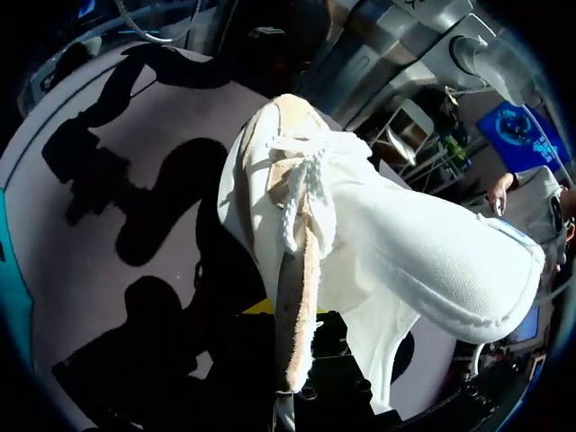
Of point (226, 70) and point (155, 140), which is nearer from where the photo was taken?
point (155, 140)

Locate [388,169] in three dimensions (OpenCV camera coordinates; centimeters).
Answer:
(26.2, -13.0, 42.6)

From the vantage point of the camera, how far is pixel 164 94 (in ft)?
0.819

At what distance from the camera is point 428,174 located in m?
1.545

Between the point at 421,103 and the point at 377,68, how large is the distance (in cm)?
180.2

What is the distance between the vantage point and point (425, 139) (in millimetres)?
1385

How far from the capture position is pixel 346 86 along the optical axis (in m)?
0.533

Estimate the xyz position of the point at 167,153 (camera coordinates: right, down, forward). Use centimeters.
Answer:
(-16.7, -9.5, 22.0)

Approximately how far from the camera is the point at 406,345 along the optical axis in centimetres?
26.1

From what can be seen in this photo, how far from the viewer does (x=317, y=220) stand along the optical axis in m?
0.069

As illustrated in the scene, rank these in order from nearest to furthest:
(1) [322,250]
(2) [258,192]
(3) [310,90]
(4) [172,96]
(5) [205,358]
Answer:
(1) [322,250] < (2) [258,192] < (5) [205,358] < (4) [172,96] < (3) [310,90]

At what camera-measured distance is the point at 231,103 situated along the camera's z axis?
300mm

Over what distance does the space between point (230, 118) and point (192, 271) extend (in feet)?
0.825

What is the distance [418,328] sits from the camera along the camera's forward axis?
0.952 ft

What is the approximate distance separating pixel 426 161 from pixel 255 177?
2.014 m

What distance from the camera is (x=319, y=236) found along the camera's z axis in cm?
6.8

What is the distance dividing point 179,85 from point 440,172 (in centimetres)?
229.3

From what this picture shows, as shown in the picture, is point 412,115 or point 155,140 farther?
point 412,115

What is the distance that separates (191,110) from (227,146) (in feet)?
0.359

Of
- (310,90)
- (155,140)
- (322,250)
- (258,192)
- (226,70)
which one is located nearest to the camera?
(322,250)

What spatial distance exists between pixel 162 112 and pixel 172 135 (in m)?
0.069

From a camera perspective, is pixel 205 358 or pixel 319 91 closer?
pixel 205 358

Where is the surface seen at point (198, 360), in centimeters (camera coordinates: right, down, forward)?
(-9.7, 15.5, 15.2)
